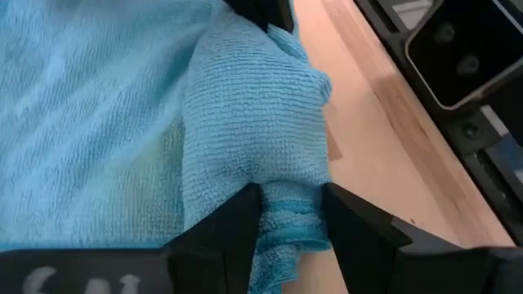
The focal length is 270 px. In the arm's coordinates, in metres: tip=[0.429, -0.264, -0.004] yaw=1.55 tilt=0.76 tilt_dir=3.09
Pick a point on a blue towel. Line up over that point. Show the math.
Blue towel: at (162, 100)
Where the gripper would land: (288, 195)
Gap right in the picture ≈ -0.059 m
Gap up in the picture ≈ 0.047 m
Picture right, in the arm's axes = (cos(yaw), sin(yaw)) = (cos(1.55), sin(1.55)) = (0.021, 1.000)
Picture up, in the arm's axes = (-sin(yaw), cos(yaw)) = (-1.000, 0.021)
Move = gap right · picture right + gap up · picture up = -0.059 · (0.021, 1.000) + 0.047 · (-1.000, 0.021) = (-0.048, -0.058) m
Goal = tip + move = (0.429, -0.264) + (-0.048, -0.058) = (0.381, -0.322) m
Length of the move = √((-0.048)² + (-0.058)²) = 0.075 m
Already lined up (within 0.02 m)? 0.075 ≥ 0.02, so no
